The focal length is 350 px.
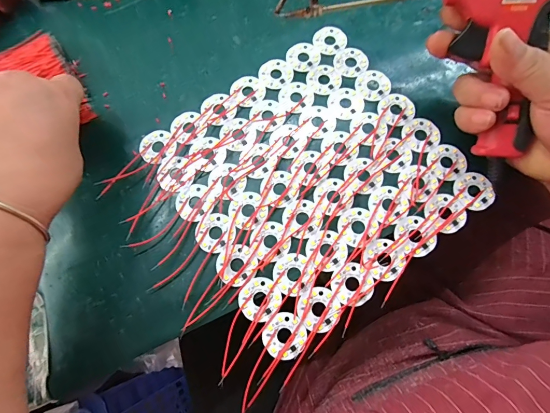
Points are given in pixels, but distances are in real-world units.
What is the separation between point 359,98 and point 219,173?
0.14 metres

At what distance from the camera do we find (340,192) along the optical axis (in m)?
0.28

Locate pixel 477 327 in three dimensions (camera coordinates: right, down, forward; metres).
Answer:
(0.190, 0.113, 0.321)

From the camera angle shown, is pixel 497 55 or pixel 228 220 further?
pixel 228 220

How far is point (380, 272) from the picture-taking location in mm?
257

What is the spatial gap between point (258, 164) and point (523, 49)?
0.644ft

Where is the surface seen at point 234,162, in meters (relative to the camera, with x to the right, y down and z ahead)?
(-0.034, -0.037, 0.290)

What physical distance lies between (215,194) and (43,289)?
149 millimetres

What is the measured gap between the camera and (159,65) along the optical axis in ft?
1.07

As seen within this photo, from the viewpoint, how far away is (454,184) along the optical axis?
27.6 cm

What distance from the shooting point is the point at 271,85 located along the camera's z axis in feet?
1.02

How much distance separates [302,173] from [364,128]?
0.07 m

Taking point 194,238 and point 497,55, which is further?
point 194,238

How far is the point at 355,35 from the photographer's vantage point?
32.6 centimetres

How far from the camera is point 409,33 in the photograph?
32.4 centimetres

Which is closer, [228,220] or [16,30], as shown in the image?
[228,220]

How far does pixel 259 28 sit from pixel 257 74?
0.06m

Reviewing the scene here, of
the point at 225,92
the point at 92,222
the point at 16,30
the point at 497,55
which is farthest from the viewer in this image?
the point at 16,30

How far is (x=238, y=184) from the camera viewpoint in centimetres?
28.3

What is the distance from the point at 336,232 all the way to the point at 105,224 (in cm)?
18.4

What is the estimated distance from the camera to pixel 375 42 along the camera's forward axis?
0.32 meters

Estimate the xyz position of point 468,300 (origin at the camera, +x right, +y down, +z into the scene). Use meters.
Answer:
(0.193, 0.093, 0.341)

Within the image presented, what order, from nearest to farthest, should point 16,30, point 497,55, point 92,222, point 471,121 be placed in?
point 497,55, point 471,121, point 92,222, point 16,30
